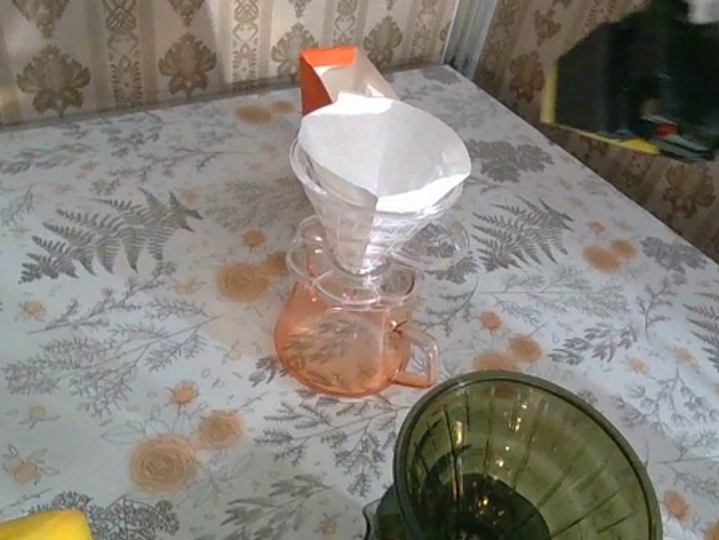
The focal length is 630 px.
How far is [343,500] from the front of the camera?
0.393 meters

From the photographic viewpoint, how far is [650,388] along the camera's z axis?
0.514 metres

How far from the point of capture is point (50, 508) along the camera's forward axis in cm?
35.9

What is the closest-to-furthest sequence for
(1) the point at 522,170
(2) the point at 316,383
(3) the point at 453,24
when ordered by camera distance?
(2) the point at 316,383, (1) the point at 522,170, (3) the point at 453,24

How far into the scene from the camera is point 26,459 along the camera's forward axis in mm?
378

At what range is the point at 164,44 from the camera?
69.4cm

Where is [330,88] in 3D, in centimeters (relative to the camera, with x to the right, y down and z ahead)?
(-2.4, -15.3, 54.1)

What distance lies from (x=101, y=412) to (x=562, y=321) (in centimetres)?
38.5

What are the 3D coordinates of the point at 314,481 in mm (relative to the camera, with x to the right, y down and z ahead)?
(-29, 137, 399)

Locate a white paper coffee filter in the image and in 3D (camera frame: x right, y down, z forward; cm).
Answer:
(383, 154), at (1.5, -7.0, 38.6)

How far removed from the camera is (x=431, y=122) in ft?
1.323

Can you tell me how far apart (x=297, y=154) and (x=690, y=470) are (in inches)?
14.81

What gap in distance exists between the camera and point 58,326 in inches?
17.93

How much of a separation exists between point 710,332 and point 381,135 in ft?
1.321

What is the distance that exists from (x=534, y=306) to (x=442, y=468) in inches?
13.05

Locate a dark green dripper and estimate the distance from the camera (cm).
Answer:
(530, 500), 27.7 cm

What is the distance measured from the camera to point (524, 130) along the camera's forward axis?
2.671 feet

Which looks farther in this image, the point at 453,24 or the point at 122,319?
the point at 453,24

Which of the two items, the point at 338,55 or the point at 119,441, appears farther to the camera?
the point at 338,55

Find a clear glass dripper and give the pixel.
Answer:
(372,228)
